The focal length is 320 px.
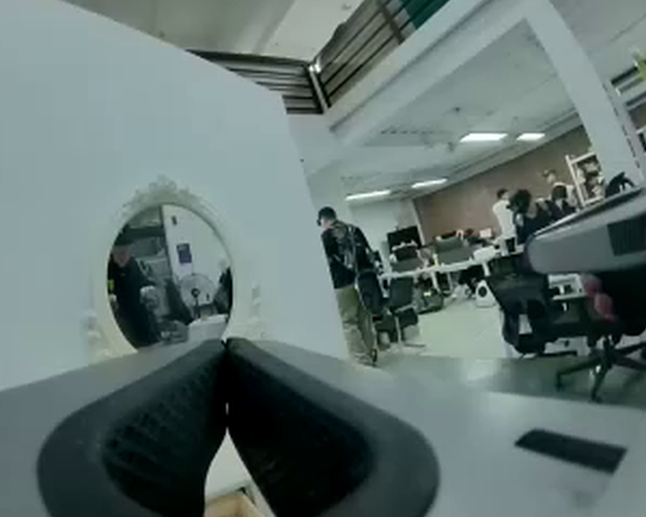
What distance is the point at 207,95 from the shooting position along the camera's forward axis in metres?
1.289

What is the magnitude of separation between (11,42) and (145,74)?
24.18 inches

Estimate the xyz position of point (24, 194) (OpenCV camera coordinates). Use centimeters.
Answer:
(-100.8, -17.2, 79.9)

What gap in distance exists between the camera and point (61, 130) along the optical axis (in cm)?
87.8

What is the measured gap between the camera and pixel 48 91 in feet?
2.746

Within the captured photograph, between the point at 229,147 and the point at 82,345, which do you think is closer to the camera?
the point at 82,345

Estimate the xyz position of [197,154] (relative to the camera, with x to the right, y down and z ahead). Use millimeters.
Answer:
(-516, -430, 1233)

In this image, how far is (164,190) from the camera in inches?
44.77

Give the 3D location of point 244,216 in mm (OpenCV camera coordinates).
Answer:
(-331, -174, 1357)

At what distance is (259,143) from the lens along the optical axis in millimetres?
1444

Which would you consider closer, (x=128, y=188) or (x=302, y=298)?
(x=128, y=188)

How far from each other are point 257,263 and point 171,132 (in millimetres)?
672

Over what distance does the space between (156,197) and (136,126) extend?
0.314 m

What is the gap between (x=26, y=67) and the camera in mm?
771

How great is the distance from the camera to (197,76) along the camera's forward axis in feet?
4.140

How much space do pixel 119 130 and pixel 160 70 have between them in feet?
1.235

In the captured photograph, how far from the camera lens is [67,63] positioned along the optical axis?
2.885 feet

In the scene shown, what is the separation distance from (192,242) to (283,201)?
0.483m

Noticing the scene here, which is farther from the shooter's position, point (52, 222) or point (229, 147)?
point (229, 147)

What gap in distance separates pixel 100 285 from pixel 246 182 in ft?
2.456

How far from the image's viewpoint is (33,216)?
82.1 centimetres
